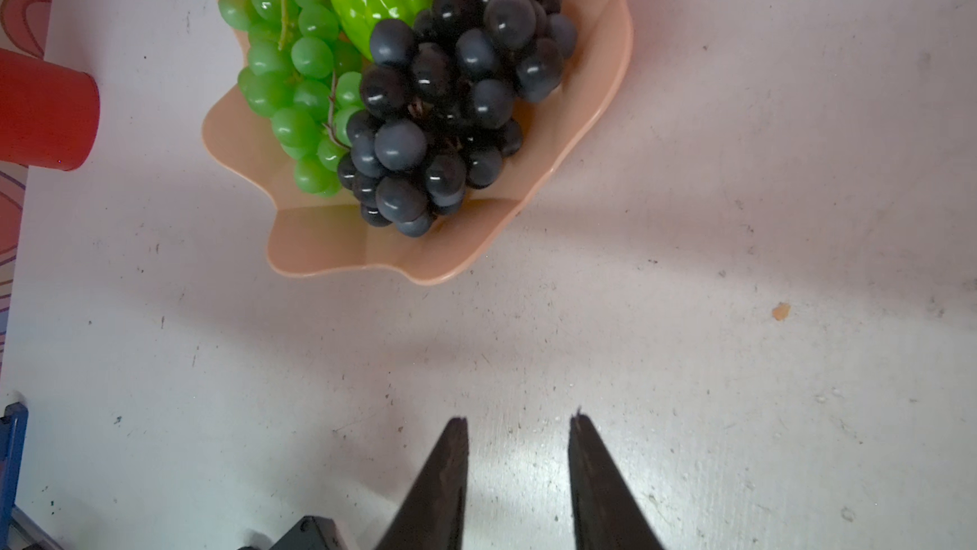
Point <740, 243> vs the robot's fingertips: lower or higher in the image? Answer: higher
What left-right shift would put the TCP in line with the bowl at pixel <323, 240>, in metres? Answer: left 0.101 metres
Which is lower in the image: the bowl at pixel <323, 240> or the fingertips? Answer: the fingertips
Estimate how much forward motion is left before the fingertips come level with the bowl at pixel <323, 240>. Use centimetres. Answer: 11.3 centimetres
